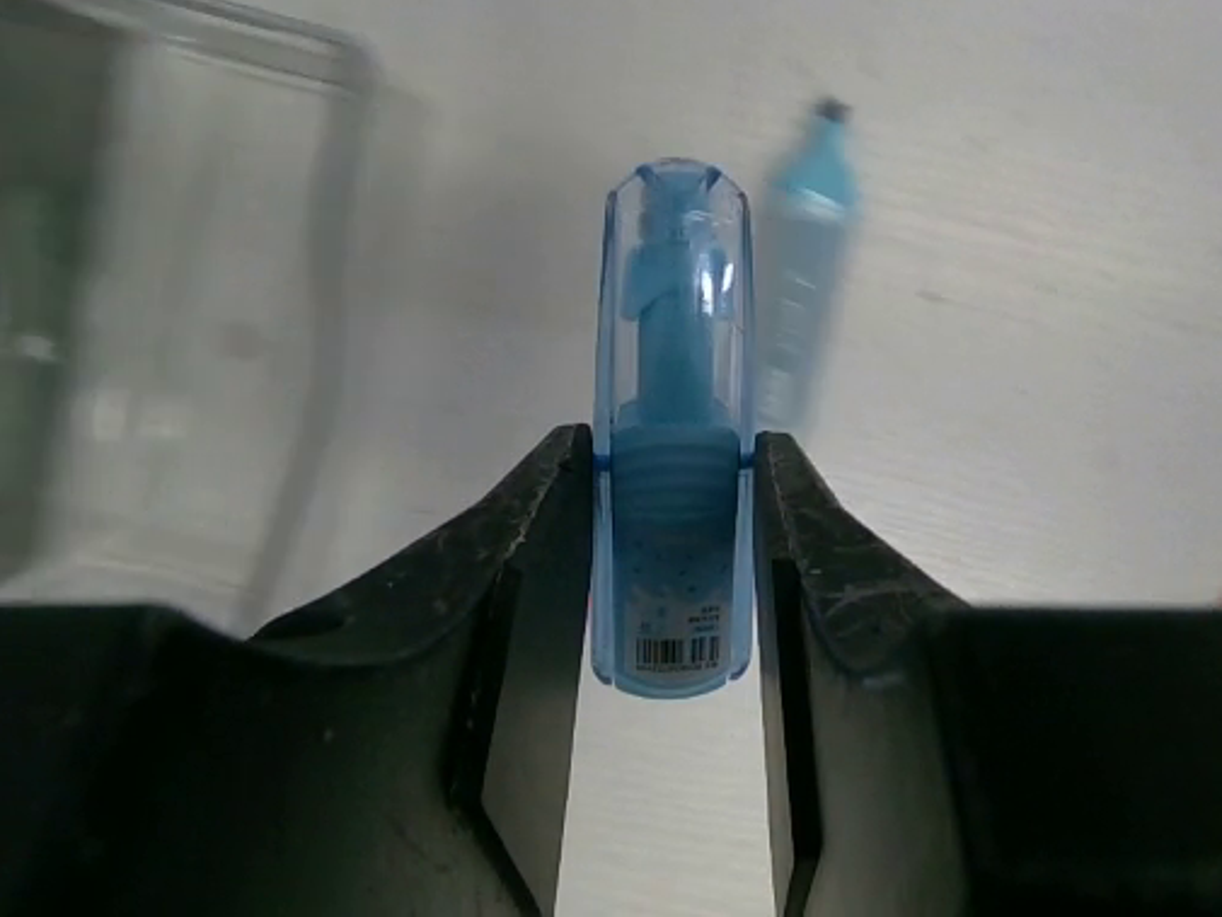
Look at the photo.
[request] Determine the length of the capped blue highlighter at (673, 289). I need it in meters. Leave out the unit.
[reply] 0.083
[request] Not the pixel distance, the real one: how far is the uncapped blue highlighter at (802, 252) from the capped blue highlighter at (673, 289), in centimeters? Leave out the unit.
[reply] 11.9
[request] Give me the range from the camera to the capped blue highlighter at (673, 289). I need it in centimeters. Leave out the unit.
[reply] 13.5
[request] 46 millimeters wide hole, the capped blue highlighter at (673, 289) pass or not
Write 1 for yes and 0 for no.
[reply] 1
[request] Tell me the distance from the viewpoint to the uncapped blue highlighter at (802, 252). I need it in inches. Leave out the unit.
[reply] 9.8
